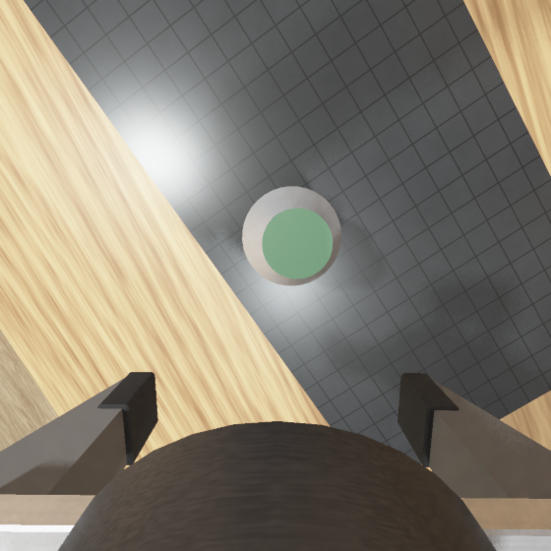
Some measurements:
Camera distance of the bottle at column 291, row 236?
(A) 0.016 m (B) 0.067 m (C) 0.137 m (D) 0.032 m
(C) 0.137 m
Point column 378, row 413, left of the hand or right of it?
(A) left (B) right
(B) right
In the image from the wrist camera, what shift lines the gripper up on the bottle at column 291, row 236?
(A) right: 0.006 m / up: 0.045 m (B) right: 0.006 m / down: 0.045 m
(A) right: 0.006 m / up: 0.045 m
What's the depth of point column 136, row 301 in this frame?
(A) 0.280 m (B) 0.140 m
(A) 0.280 m
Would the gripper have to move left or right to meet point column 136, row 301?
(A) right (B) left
(B) left
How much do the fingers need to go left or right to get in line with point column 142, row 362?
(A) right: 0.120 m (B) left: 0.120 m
(B) left: 0.120 m
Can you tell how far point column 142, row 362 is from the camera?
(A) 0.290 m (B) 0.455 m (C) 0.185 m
(A) 0.290 m
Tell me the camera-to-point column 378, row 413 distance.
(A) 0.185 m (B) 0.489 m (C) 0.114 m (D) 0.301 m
(D) 0.301 m
